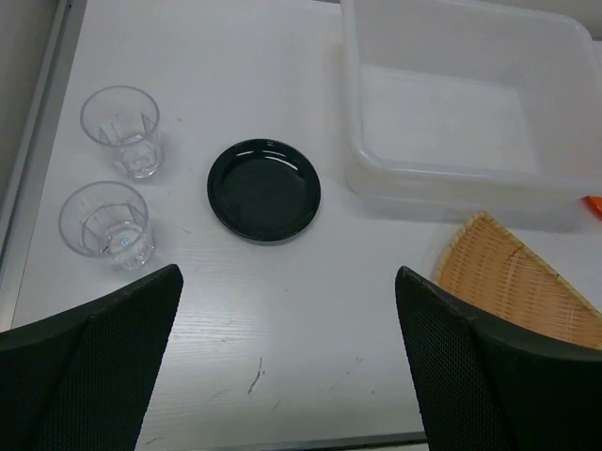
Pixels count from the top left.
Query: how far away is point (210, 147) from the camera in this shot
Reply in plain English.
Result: Measured from the camera, point (210, 147) is 51.2 cm away.
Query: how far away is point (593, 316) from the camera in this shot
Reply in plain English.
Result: Measured from the camera, point (593, 316) is 46.5 cm away.
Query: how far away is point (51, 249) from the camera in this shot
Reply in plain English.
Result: Measured from the camera, point (51, 249) is 42.9 cm away.
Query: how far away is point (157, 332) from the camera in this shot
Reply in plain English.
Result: Measured from the camera, point (157, 332) is 12.4 cm away.
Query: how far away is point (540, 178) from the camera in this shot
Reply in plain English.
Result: Measured from the camera, point (540, 178) is 45.6 cm away.
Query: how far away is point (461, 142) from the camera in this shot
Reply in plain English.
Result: Measured from the camera, point (461, 142) is 59.5 cm away.
